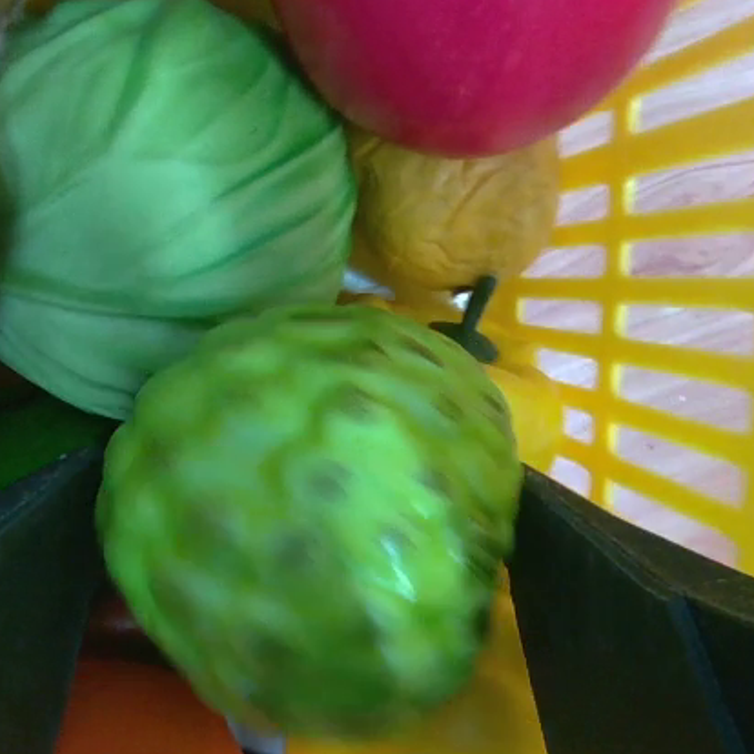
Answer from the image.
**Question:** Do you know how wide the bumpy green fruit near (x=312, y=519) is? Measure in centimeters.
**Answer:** About 6.7 cm across.

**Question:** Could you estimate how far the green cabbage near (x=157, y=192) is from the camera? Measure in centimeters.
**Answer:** Its depth is about 13.0 cm.

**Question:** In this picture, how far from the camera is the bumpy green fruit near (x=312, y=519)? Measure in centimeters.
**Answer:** Approximately 9.8 cm.

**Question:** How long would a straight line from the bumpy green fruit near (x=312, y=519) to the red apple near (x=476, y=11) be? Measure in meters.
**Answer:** approx 0.081 m

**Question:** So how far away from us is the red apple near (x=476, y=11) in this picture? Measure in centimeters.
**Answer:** Approximately 10.9 cm.

